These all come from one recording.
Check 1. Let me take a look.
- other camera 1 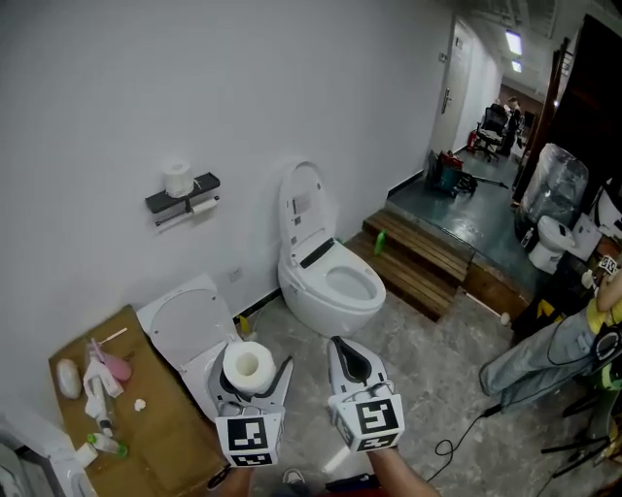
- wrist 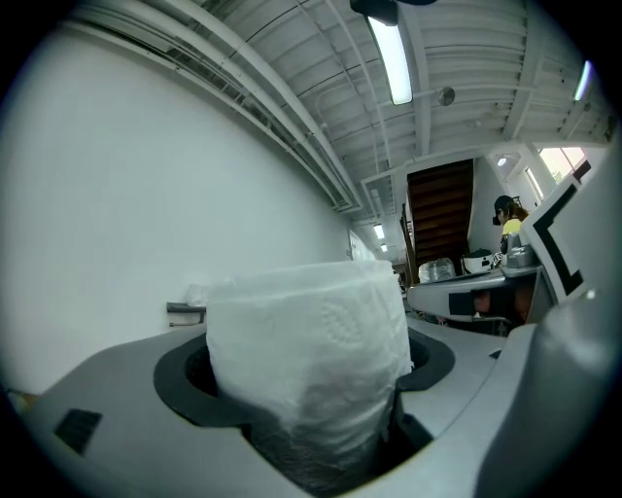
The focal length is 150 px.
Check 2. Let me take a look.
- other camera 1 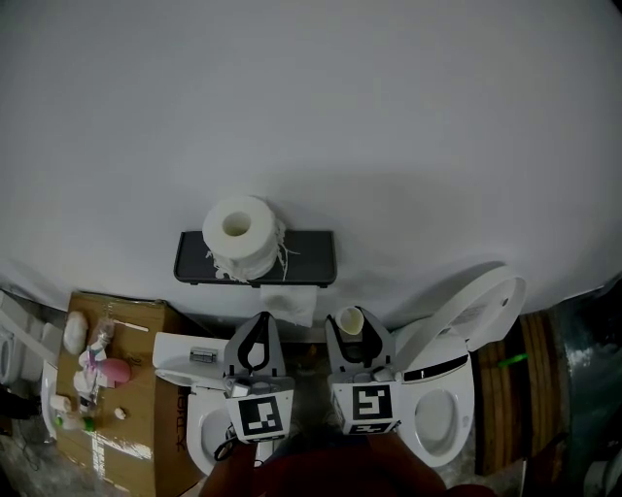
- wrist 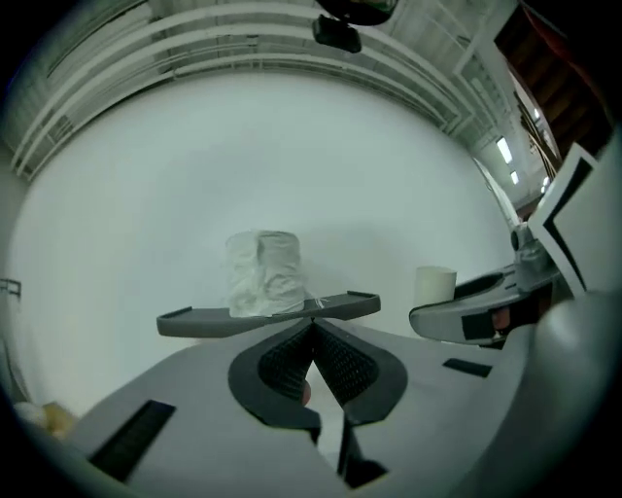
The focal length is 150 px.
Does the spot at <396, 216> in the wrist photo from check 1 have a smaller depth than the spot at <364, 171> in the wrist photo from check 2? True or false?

false

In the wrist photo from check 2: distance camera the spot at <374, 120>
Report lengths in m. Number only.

0.57

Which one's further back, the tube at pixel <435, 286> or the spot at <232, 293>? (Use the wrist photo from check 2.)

spot at <232, 293>

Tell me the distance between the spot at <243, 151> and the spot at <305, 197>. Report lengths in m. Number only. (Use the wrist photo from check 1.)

0.93

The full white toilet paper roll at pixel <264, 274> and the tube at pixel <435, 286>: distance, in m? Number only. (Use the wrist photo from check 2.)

0.16

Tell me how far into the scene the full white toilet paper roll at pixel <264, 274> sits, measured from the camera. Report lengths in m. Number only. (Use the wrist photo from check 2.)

0.14

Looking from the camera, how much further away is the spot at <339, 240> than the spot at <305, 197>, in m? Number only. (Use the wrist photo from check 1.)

0.76

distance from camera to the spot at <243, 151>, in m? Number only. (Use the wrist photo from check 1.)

1.03

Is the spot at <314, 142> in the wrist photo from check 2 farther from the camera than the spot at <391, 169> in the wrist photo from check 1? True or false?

false

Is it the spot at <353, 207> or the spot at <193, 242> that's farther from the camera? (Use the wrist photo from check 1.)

spot at <353, 207>

